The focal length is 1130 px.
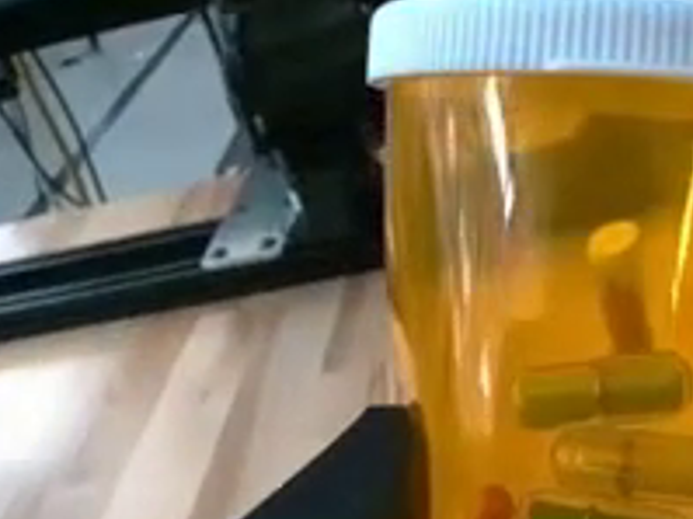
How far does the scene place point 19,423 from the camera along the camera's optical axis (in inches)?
24.17

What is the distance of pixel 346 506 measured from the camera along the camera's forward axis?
0.273 ft

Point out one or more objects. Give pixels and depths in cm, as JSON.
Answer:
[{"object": "orange medicine bottle", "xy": [607, 444], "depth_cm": 9.2}]

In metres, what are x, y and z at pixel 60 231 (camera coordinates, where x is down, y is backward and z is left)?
(-0.020, -0.818, 0.196)

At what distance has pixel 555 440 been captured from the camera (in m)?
0.093

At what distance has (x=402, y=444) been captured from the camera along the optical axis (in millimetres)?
96

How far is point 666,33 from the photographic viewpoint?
8.5 centimetres

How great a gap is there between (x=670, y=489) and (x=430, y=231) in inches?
1.18

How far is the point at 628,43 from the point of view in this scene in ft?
0.282

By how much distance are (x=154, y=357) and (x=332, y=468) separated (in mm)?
553

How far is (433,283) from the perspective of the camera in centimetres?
9.9

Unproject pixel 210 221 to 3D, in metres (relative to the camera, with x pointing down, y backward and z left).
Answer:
(-0.024, -0.725, 0.082)

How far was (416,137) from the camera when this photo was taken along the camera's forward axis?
0.322ft
